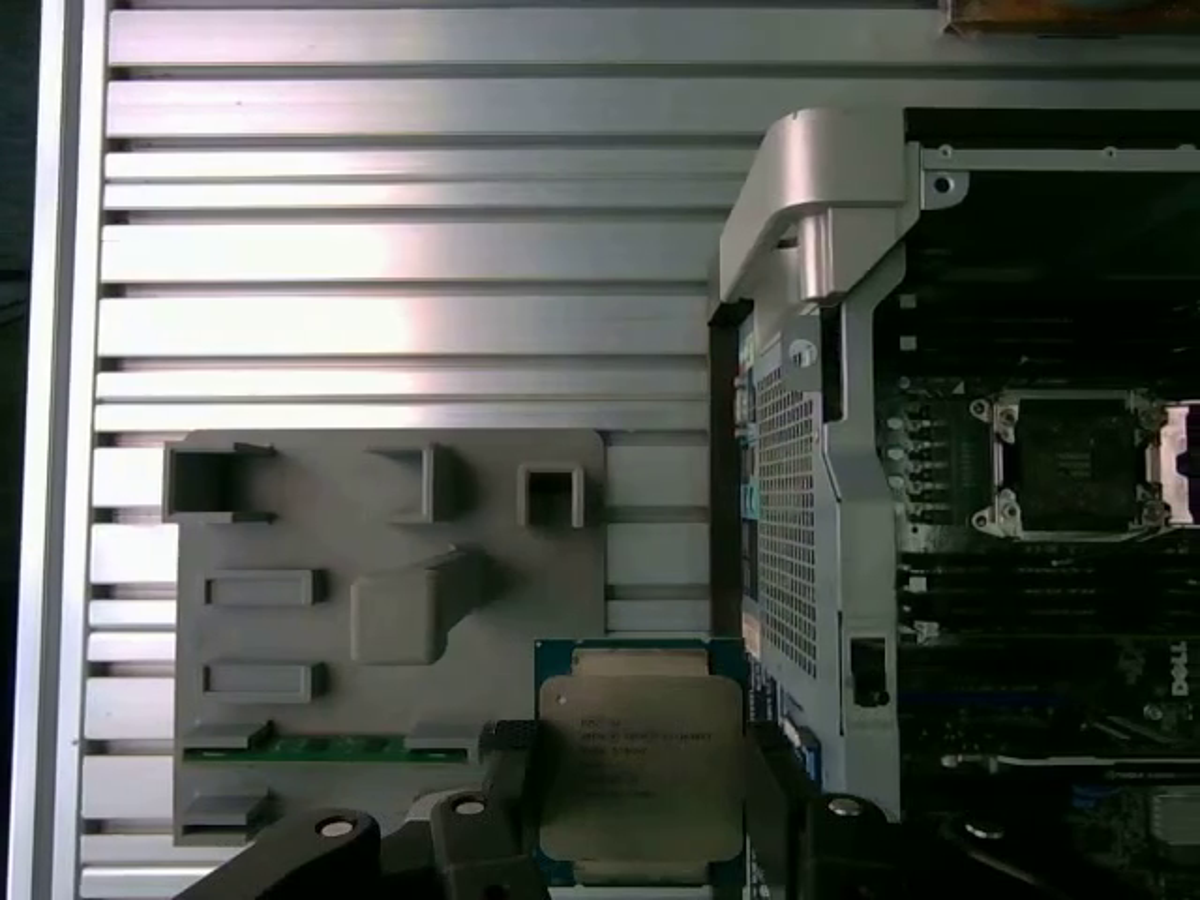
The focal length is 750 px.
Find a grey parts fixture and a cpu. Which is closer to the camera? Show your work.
Grey parts fixture: pixel (377, 621), depth ~ 23.9 cm
Cpu: pixel (638, 760), depth ~ 15.2 cm
Comparison: 15.2 < 23.9
Answer: cpu
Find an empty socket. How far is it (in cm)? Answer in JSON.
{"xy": [1079, 460], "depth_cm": 36.3}
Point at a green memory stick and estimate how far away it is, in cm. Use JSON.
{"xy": [321, 749], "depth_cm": 35.9}
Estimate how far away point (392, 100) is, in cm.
39.9
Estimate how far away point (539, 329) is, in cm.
39.1
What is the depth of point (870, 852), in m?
0.100
